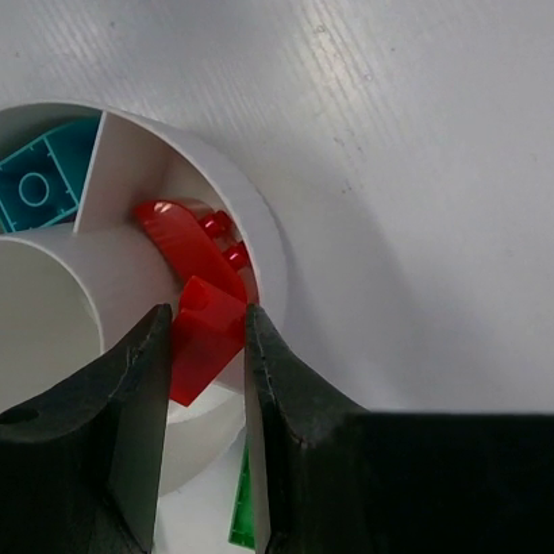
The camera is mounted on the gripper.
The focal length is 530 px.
> how far till the fingertips are even with the round white plastic dish seen at (x=15, y=322)
about 0.6in
> Which way is the round white plastic dish seen at (x=15, y=322) from the gripper, left or right?
left
> Guess how far the tiny shiny red plastic brick seen at (x=206, y=324) is from the lens.
about 5.4in
